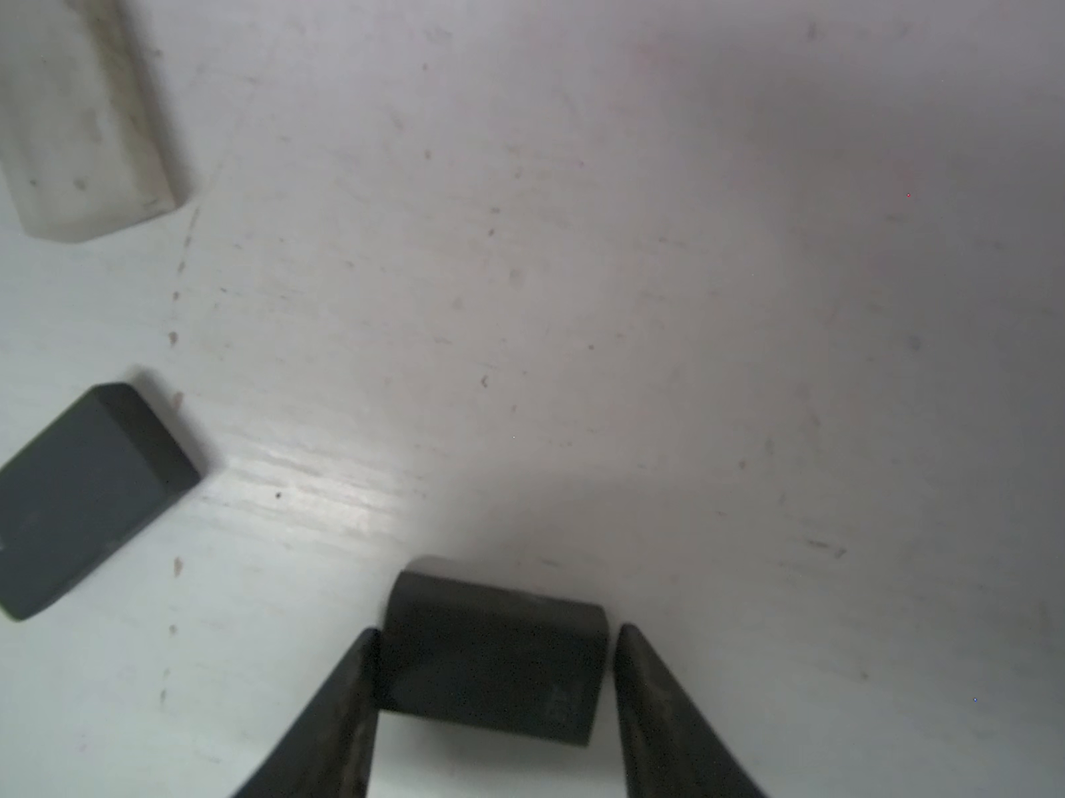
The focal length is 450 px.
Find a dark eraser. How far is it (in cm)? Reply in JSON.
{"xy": [104, 469], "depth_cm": 8.5}
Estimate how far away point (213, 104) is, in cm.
8.5
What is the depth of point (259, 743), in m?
0.102
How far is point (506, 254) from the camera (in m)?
0.087
